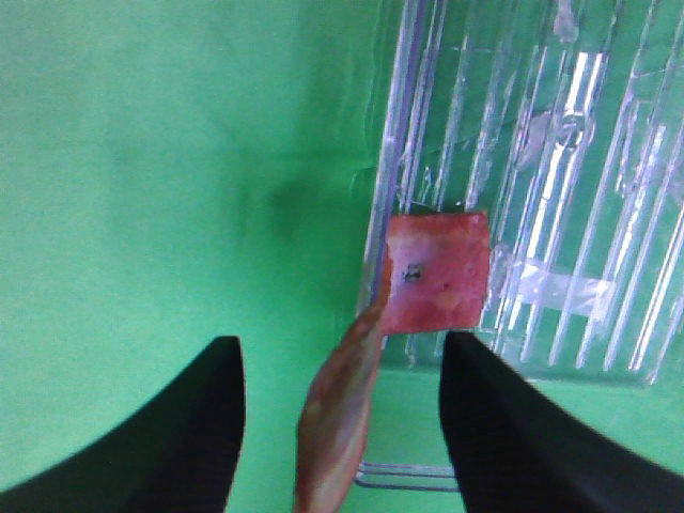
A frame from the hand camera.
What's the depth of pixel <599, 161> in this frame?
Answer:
7.0 in
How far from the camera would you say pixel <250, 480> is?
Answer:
8.2 in
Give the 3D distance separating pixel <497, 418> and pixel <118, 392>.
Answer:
6.1 in
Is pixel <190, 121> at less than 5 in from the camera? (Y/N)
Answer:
N
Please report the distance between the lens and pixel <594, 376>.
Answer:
8.1 in
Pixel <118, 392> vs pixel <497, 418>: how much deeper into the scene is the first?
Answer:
4.2 in
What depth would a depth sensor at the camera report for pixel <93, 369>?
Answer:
7.5 in
